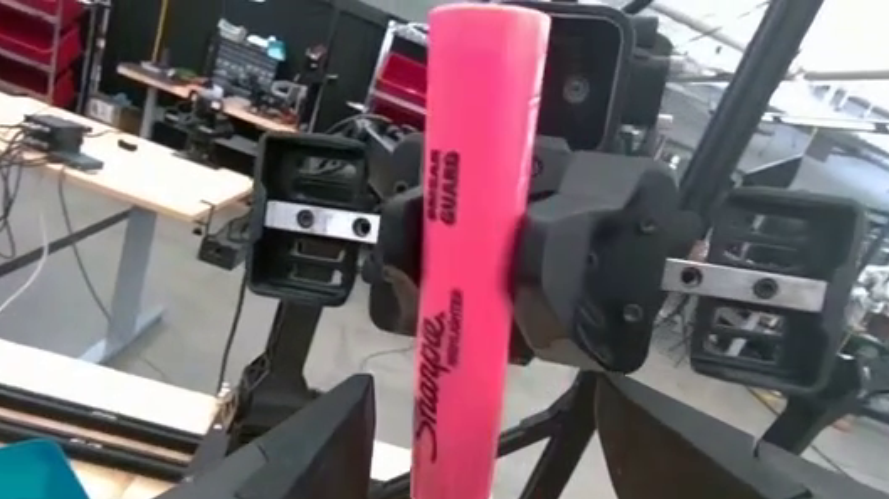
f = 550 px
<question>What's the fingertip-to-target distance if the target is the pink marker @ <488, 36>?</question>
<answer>6.6 centimetres</answer>
